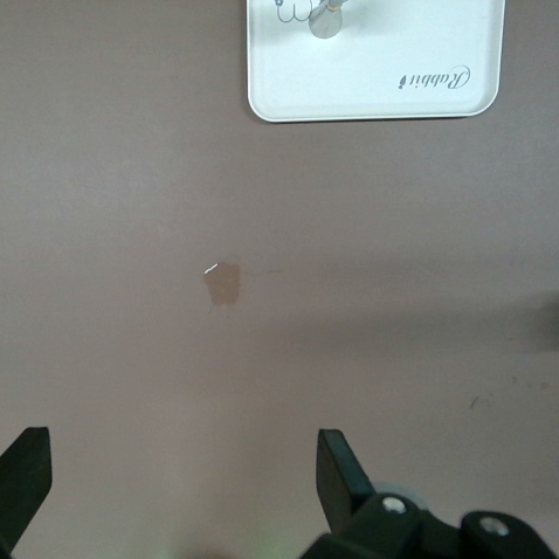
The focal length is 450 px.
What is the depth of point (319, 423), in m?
0.643
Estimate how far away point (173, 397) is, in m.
0.648
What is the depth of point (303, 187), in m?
0.593
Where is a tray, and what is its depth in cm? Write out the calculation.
Position in the image: (395, 99)
Opposite edges: (247, 61), (499, 61)
Apparent span = 499 − 247 = 252 px
Actual span ≈ 31.1 cm
Depth = focal length × actual span / apparent span = 450 × 31.1 / 252 = 55.5 cm
